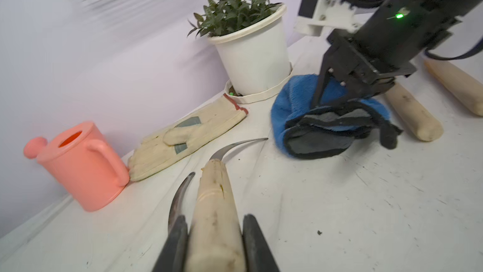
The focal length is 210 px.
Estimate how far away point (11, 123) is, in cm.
41.4
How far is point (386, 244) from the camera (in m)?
0.174
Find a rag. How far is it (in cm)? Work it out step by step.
Location: (315, 133)
Edge pixels: (271, 121), (384, 107)
Apparent span = √((384 − 271)² + (121 − 107)²) = 114 px
Physical span ≈ 14.3 cm
Distance = focal length × physical span / apparent span = 210 × 14.3 / 114 = 26.3 cm
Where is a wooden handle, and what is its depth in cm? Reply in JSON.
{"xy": [458, 85], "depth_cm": 25.1}
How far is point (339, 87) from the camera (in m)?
0.266
